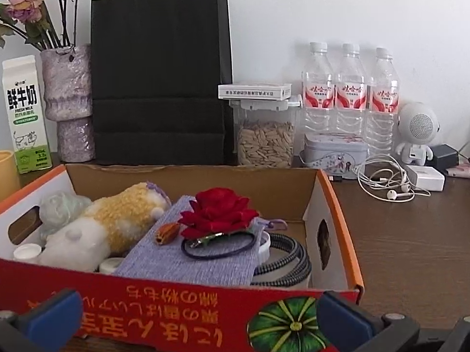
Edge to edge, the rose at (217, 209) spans 2.0 inches.
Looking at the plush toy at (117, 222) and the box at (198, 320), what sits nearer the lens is the box.
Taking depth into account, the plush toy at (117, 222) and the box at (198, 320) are 5.7 inches apart.
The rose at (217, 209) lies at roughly 10.4 inches from the camera.
